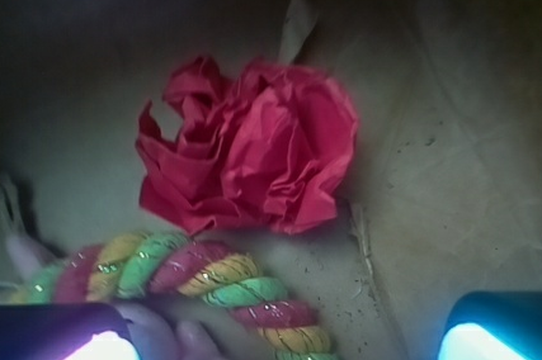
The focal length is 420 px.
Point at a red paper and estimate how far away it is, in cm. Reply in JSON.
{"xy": [260, 152], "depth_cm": 10.3}
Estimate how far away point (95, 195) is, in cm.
14.0
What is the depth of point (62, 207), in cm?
13.9
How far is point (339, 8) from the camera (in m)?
0.15
